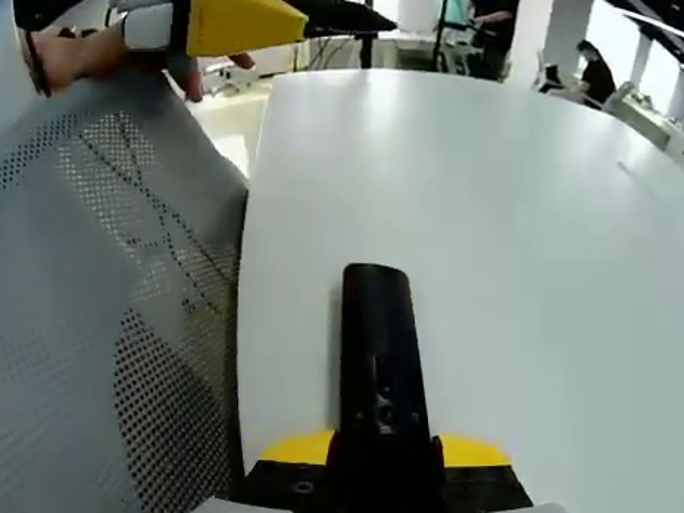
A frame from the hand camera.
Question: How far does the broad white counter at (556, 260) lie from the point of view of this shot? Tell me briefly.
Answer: 19.2 cm.

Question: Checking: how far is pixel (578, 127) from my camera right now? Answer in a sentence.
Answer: I'd say 46.9 cm.

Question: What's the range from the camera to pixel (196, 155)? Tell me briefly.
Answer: 21.2 cm.

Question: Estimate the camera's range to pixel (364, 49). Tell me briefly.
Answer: Roughly 78.4 cm.

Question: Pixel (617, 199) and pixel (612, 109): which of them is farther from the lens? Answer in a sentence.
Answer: It would be pixel (612, 109).

